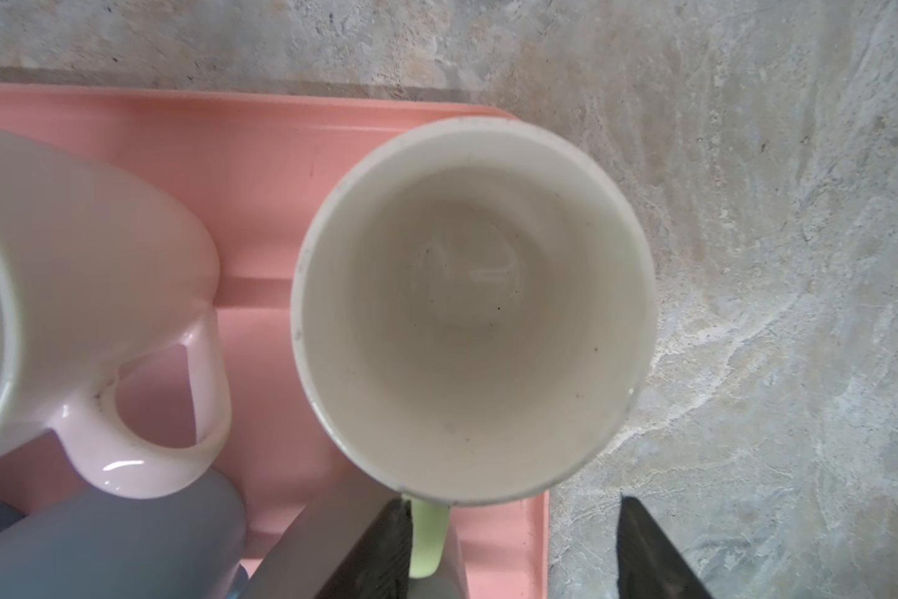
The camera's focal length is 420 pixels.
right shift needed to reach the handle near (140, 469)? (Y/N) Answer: N
